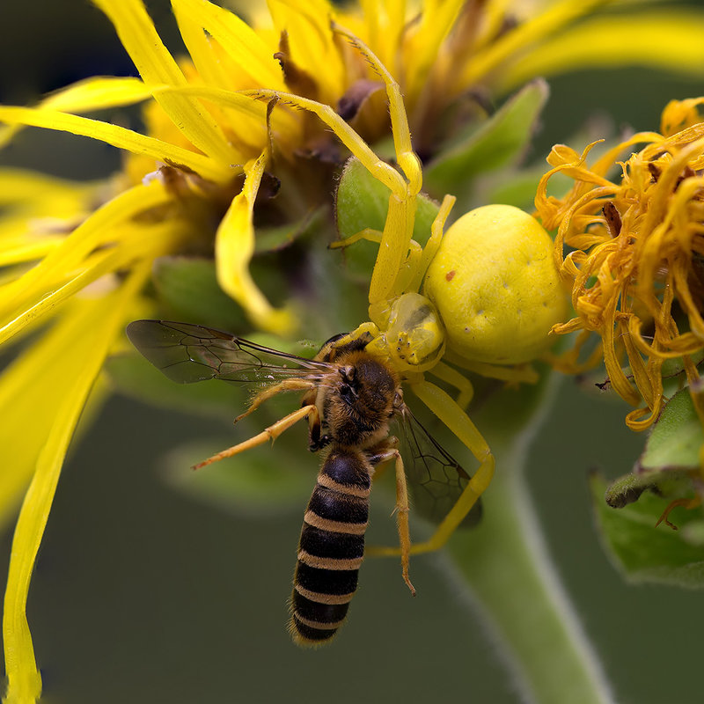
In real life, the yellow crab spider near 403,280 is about 2cm long.
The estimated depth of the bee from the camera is 6cm.
